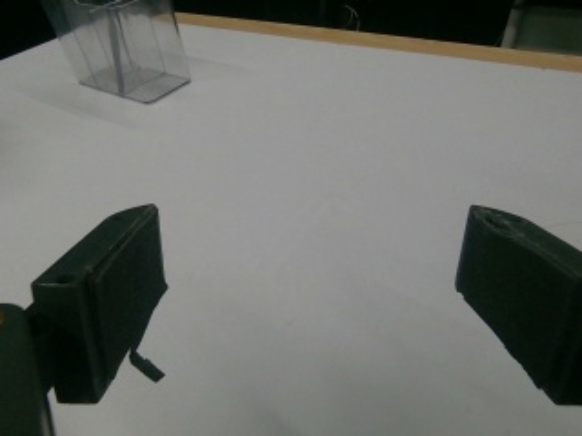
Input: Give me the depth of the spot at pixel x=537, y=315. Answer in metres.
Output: 0.078 m
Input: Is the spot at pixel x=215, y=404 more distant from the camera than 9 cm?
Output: yep
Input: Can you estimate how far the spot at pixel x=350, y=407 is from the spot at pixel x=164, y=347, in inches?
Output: 3.4 in
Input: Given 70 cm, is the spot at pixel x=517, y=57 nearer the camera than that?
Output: yep
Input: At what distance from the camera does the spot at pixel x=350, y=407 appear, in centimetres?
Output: 15.8 cm
